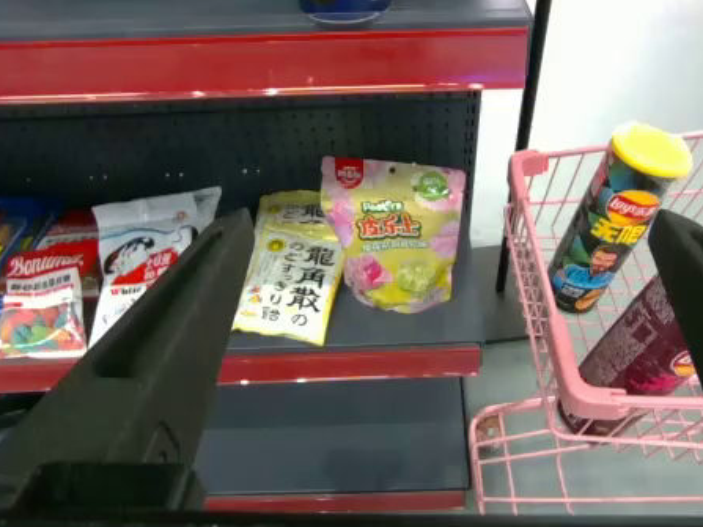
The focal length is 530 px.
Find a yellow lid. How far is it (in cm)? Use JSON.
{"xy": [653, 150], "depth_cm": 43.4}
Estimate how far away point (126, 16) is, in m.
0.364
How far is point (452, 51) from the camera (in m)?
0.350
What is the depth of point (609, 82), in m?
1.966
